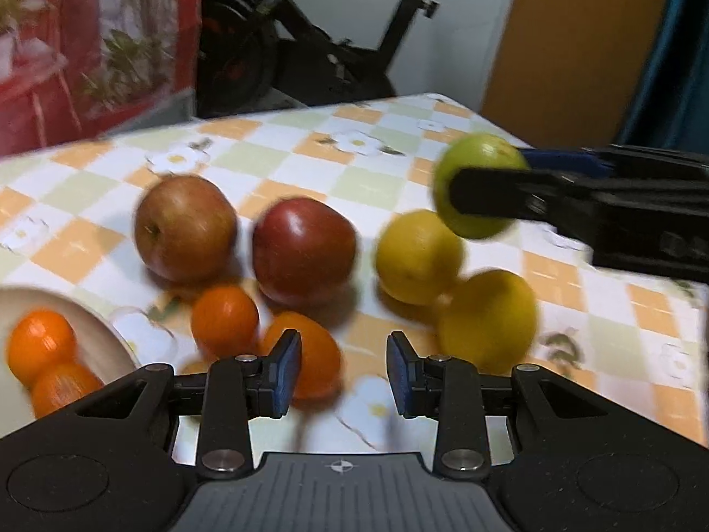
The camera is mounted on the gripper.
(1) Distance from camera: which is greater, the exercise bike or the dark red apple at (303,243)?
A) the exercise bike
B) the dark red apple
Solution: A
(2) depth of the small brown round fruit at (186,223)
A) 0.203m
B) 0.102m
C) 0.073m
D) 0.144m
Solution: A
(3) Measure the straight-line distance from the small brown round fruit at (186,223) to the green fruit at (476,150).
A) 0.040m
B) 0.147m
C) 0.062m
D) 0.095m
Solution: B
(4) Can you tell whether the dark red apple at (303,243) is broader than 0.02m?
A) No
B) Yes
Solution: B
